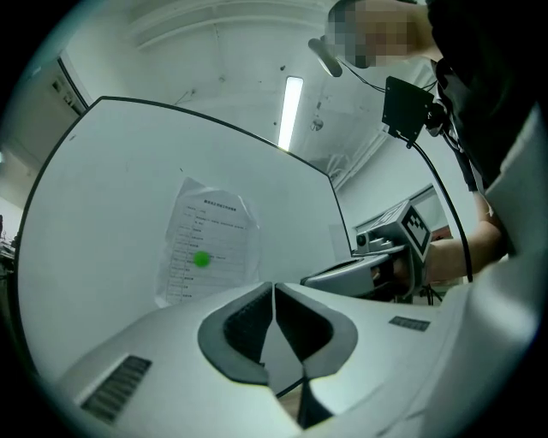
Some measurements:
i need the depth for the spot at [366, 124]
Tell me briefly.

The z-distance from the camera to the spot at [366, 124] is 79.4 in.

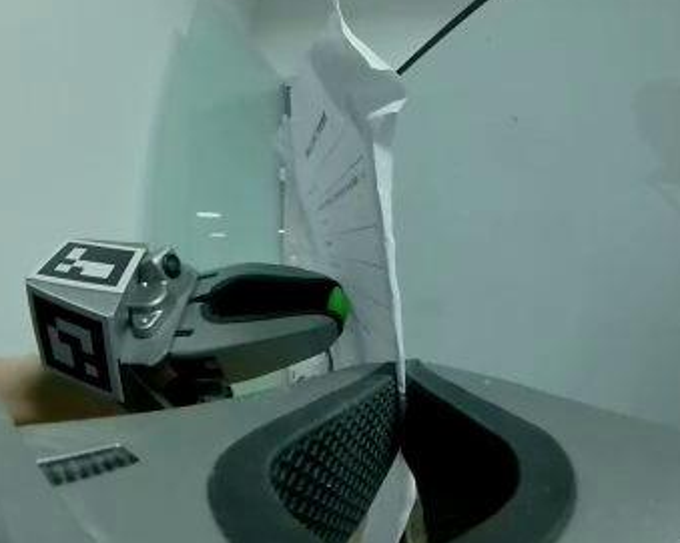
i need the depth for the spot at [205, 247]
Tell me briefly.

The z-distance from the camera to the spot at [205, 247] is 49.5 in.

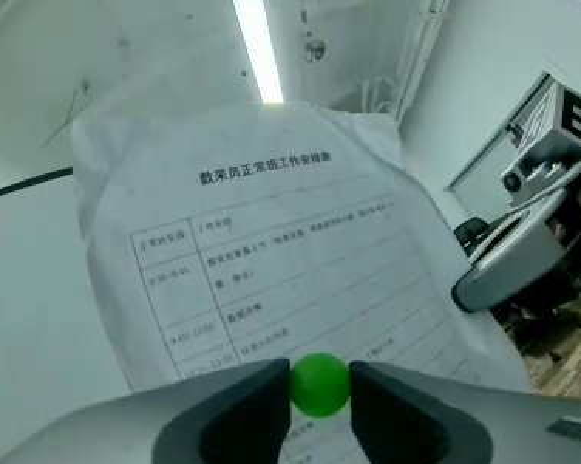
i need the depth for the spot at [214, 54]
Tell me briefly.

The z-distance from the camera to the spot at [214, 54] is 76.0 in.

